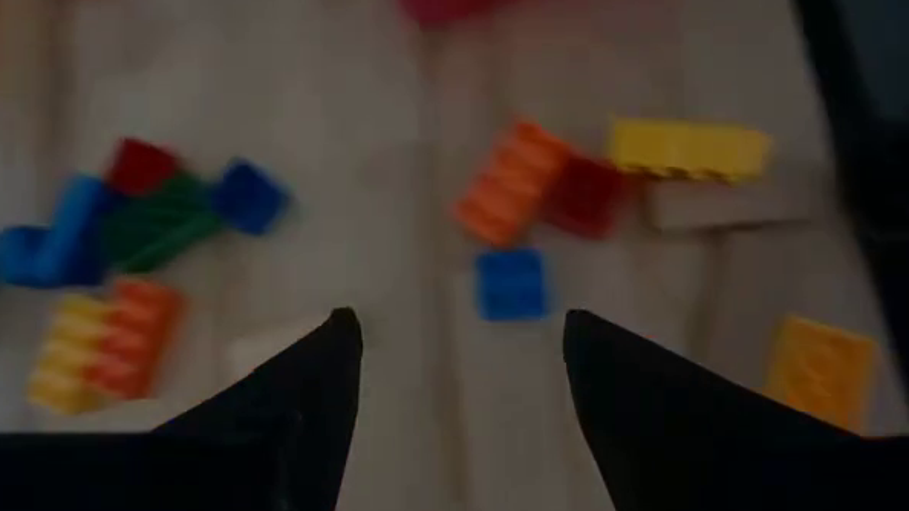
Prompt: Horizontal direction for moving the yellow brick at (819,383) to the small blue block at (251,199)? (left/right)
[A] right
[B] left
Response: [B] left

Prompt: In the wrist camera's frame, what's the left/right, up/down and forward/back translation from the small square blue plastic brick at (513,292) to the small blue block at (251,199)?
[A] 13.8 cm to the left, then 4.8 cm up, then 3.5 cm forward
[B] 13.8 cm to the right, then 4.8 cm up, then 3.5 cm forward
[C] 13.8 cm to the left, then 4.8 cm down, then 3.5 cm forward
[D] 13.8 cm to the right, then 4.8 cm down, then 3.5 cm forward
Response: [A] 13.8 cm to the left, then 4.8 cm up, then 3.5 cm forward

